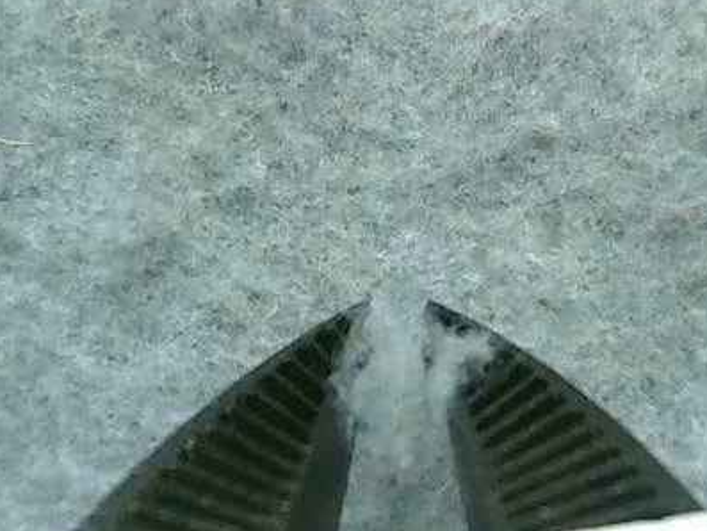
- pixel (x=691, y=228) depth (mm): 133
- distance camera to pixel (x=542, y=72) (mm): 136
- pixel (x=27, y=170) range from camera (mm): 146
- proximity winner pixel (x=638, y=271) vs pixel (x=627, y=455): pixel (x=627, y=455)
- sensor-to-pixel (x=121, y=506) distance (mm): 93
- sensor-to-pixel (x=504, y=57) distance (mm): 137
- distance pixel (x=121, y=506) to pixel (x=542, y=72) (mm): 94
